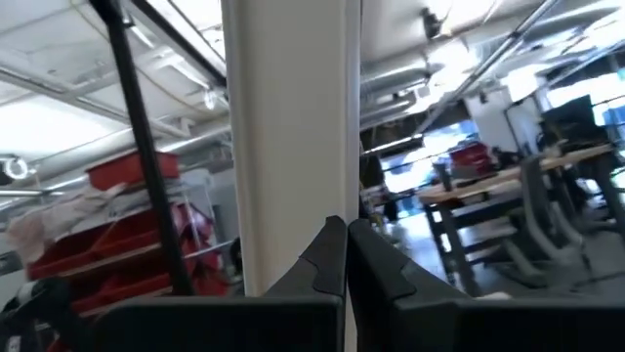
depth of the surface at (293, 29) The camera is 0.11 m from the surface at (293, 29).
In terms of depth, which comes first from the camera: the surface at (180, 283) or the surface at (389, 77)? Should be the surface at (180, 283).
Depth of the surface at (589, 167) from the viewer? Close to 2.58 m.
